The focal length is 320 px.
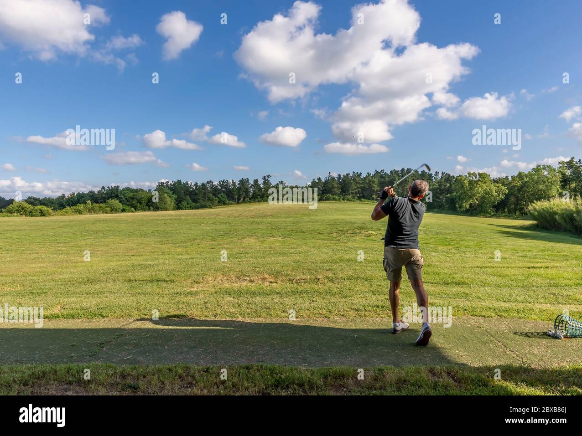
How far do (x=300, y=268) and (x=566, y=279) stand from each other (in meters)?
8.52

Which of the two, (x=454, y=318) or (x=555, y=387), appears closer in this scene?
(x=555, y=387)

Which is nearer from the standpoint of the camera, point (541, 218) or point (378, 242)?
point (378, 242)

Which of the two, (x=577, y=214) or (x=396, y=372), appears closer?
(x=396, y=372)

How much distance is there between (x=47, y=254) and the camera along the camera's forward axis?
17345mm

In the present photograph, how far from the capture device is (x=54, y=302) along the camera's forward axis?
326 inches

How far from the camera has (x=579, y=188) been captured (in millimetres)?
63311

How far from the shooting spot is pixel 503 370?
3853mm

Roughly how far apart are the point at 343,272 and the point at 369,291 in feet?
7.93

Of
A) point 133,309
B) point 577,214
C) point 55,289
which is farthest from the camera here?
point 577,214

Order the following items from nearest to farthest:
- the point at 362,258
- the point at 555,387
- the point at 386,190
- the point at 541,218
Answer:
1. the point at 555,387
2. the point at 386,190
3. the point at 362,258
4. the point at 541,218

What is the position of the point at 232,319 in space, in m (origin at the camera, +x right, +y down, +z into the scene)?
(-1.19, 2.09, 6.53)

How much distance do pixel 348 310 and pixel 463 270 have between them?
6.74m

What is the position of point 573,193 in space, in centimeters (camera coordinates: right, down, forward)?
(5526, -478, 6167)

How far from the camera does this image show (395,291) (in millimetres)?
5247

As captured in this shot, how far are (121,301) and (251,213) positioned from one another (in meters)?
40.1

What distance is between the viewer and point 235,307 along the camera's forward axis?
24.3 ft

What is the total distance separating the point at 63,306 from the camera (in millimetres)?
7826

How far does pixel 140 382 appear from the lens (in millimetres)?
3615

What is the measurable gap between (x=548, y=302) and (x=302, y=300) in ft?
19.7

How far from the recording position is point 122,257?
15.9 meters

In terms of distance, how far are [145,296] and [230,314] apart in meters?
3.29

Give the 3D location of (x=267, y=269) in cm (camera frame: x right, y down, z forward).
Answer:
(-87, 194, 1198)
